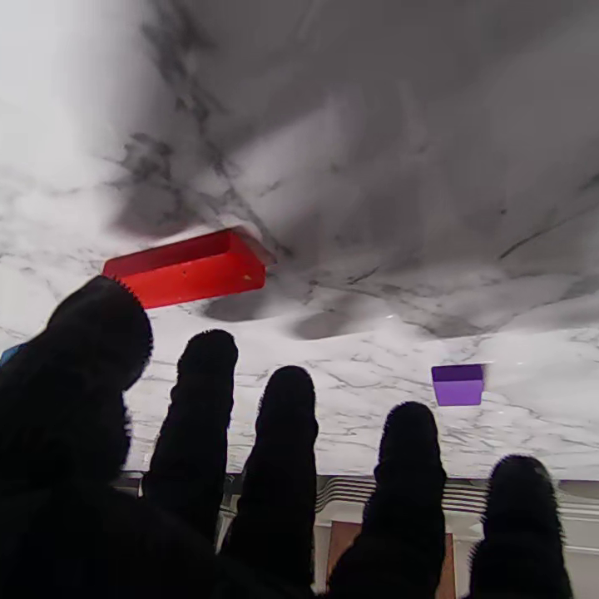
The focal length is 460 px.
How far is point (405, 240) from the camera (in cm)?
11.3
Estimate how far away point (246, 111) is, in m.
0.081
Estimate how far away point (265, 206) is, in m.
0.104
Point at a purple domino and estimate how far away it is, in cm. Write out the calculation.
Location: (457, 379)
Opposite edges: (433, 385), (483, 385)
Span in the image = 483 - 433 = 50 px
Actual span ≈ 2.0 cm
Distance = focal length × actual span / span in the image = 460 × 2.0 / 50 = 18.4 cm
